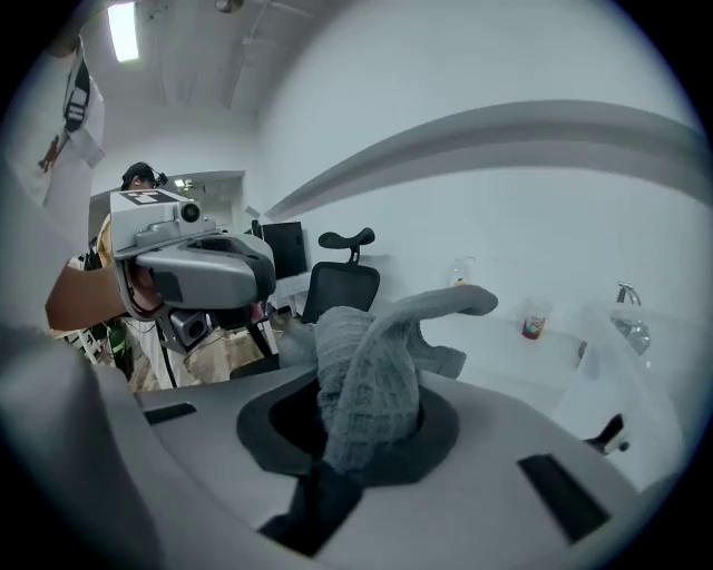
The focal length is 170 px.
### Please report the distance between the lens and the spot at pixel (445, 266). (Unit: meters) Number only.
0.701

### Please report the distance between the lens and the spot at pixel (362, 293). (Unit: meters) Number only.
0.773

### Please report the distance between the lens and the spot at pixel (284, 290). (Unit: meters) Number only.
1.448

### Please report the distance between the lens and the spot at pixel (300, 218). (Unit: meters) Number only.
1.614

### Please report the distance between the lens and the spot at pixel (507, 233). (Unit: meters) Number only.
0.478

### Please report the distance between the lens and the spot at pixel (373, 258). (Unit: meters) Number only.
1.016

